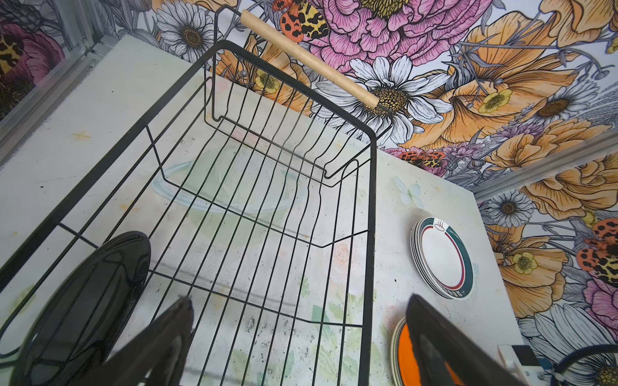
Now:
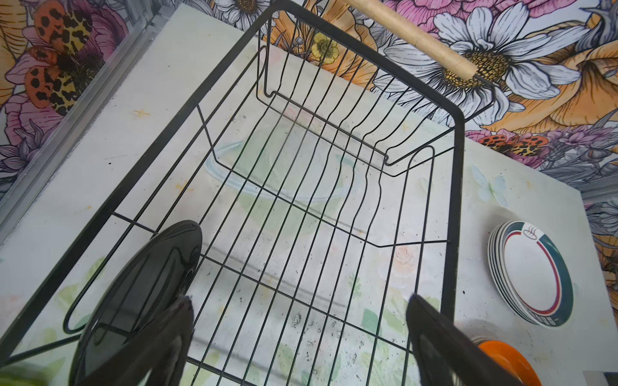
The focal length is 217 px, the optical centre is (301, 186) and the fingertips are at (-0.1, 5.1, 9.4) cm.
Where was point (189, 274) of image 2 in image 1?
[136, 292]
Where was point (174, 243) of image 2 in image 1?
[121, 257]
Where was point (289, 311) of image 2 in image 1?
[241, 316]
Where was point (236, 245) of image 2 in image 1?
[186, 259]
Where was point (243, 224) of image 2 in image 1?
[193, 238]
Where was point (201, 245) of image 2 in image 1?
[148, 262]
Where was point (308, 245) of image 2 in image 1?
[258, 253]
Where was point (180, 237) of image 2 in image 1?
[128, 247]
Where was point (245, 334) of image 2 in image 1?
[197, 345]
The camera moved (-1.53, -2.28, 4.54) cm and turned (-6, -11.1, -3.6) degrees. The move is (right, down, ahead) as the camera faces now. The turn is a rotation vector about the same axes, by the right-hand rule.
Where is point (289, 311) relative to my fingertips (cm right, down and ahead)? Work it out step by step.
Same point in image 1: (241, 316)
Lens distortion: small
With the camera's turn undone = (241, 316) rotated by (6, 11.1, 3.6) degrees = (280, 281)
Parallax in y = 281 - 311 = -30 px
Pixels from centre = 281 - 186 = 95 px
Depth = (focal length * move down - pixels from centre * move ahead) / parallax = (217 * (-2.28) - 95 * 4.54) / (-30) = (-494.76 - 431.3) / (-30) = -926.06 / (-30) = 30.9 cm
Right of the camera: about -1.6 cm
Down from the camera: about 16.7 cm
Offset = (right, down, depth) - fingertips = (-1.6, 16.7, 30.9) - (-0.1, 5.1, 9.4) = (-1.5, 11.6, 21.5) cm
Would closing now pinch that exact spot? no
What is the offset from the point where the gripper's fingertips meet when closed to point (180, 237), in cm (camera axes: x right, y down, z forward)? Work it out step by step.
Same point in image 1: (128, 247)
Lens distortion: small
With the camera's turn undone = (128, 247) rotated by (6, 11.1, 3.6) degrees = (188, 209)
Parallax in y = 209 - 237 = -28 px
Pixels from centre = 209 - 186 = 23 px
Depth = (focal length * move down - pixels from centre * move ahead) / parallax = (217 * (-2.28) - 23 * 4.54) / (-28) = (-494.76 - 104.42) / (-28) = -599.18 / (-28) = 21.4 cm
Right of the camera: about -11.9 cm
Down from the camera: about 4.7 cm
Offset = (right, down, depth) - fingertips = (-11.9, 4.7, 21.4) - (-0.1, 5.1, 9.4) = (-11.8, -0.4, 12.0) cm
Would closing now pinch that exact spot? no
